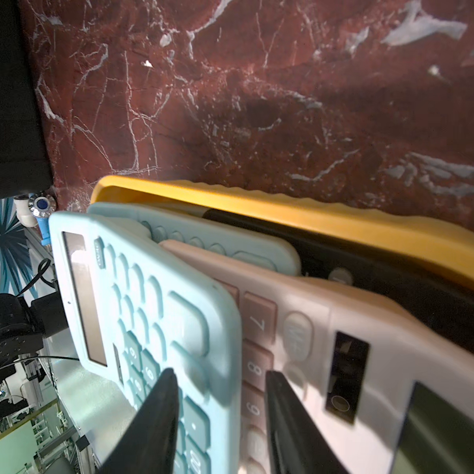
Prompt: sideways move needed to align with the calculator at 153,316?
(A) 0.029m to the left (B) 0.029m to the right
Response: A

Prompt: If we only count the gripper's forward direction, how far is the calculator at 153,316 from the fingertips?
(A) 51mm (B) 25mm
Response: B

